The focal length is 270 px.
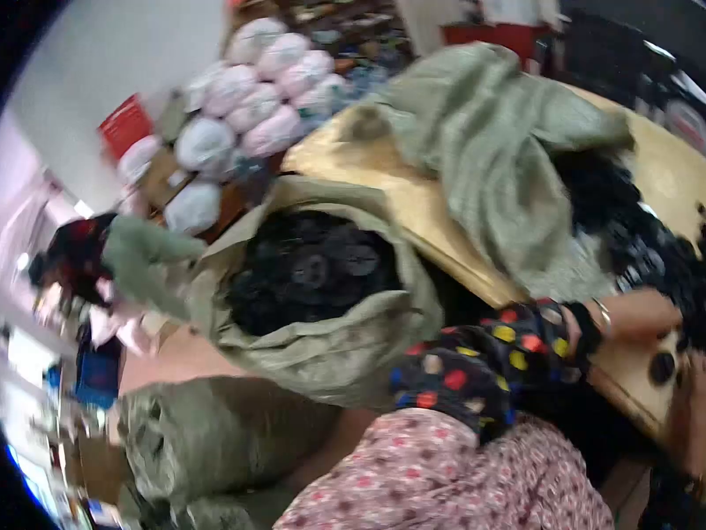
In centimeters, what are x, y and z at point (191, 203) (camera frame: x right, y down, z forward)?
(-98.9, -36.8, 140.5)

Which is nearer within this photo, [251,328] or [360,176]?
[251,328]

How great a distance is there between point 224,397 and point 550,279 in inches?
30.99

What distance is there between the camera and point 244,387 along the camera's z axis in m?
0.70

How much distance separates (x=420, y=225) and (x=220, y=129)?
59.92 inches

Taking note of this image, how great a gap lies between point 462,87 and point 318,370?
635 mm

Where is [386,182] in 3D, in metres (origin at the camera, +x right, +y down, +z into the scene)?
(0.069, -0.181, 0.572)

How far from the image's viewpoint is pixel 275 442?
678mm

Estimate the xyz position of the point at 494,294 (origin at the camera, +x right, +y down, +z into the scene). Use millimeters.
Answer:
(210, 44, 364)

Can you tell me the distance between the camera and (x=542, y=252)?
312 millimetres

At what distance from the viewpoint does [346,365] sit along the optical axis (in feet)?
1.26

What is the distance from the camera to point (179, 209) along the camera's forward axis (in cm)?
140.8

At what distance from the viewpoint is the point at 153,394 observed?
50.3 centimetres

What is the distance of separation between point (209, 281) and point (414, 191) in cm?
46.3

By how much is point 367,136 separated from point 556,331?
576mm

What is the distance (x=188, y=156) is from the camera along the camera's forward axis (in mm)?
1347

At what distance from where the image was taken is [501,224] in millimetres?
379

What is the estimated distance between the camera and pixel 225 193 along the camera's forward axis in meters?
1.56

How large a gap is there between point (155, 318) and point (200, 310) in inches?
56.84
